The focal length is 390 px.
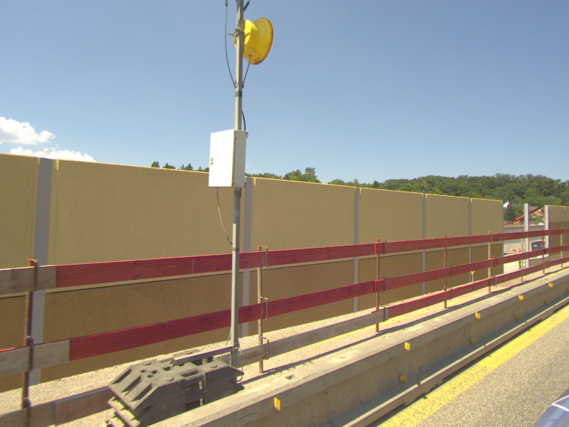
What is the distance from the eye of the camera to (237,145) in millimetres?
2792

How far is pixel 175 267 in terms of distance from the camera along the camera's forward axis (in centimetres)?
892

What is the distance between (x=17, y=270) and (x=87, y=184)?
6.51 ft

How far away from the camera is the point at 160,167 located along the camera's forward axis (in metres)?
8.69

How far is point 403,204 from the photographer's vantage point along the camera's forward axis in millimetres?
16204

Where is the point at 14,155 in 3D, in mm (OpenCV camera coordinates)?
(-4879, -1006, 6668)

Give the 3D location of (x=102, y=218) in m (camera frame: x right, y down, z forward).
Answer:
(-3.76, 0.10, 7.76)

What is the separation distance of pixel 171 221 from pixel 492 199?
795 inches

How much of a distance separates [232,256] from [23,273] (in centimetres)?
475

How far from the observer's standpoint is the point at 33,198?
6.88m

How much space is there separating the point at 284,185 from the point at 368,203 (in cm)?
424

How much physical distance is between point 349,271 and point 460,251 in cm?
887

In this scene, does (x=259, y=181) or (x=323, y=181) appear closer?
(x=259, y=181)

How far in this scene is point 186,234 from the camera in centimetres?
915

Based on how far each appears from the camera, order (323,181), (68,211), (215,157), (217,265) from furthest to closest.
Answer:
(323,181) > (217,265) > (68,211) > (215,157)

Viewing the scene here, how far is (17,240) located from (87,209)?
1.33m

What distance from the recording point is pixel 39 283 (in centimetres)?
692

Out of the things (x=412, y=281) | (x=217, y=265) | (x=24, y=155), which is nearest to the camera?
(x=24, y=155)

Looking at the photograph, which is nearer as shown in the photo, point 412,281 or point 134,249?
point 134,249

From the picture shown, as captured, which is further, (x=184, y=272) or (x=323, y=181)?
(x=323, y=181)

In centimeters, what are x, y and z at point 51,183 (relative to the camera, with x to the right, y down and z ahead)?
(-445, -55, 710)

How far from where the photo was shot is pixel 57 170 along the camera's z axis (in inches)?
282

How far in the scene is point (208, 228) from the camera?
9574 millimetres
